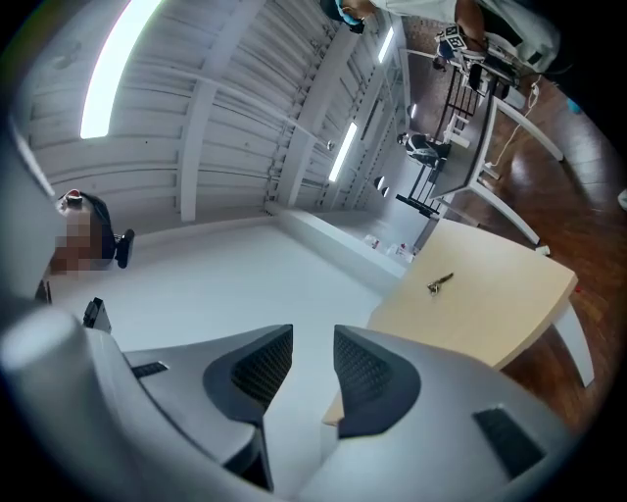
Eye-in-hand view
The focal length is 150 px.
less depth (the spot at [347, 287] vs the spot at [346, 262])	spot at [347, 287]
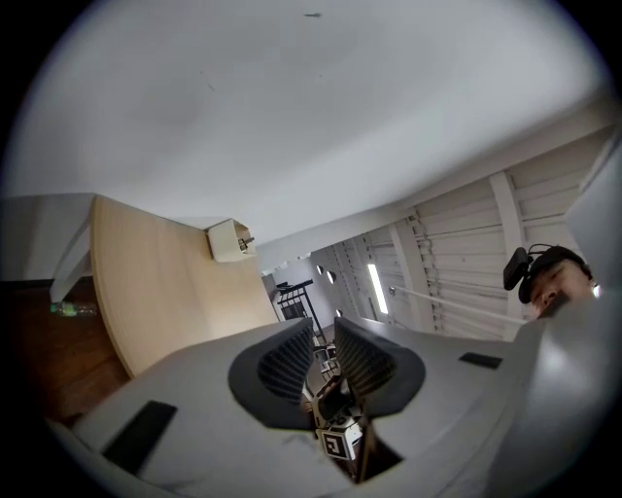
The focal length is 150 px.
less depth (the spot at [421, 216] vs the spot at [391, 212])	spot at [391, 212]
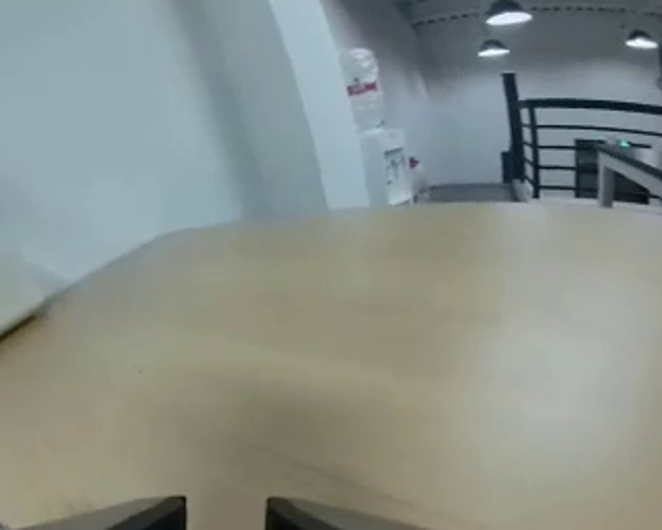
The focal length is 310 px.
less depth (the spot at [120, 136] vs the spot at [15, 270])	spot at [15, 270]
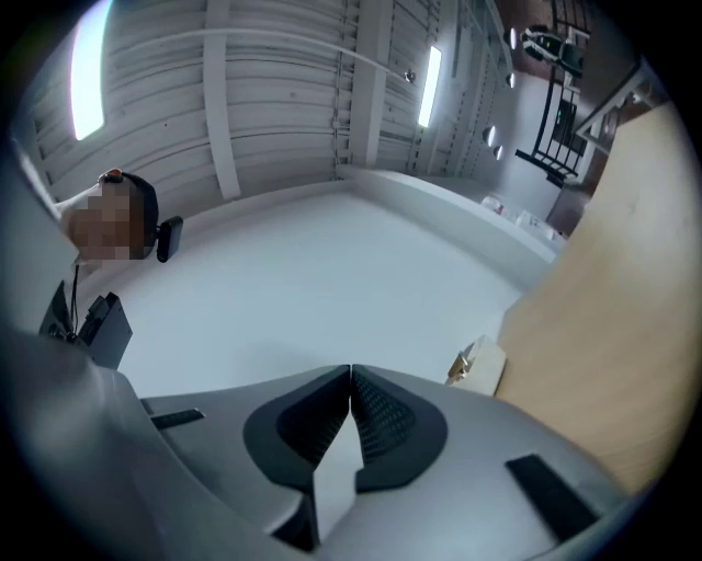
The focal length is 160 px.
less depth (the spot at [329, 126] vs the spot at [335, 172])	spot at [329, 126]
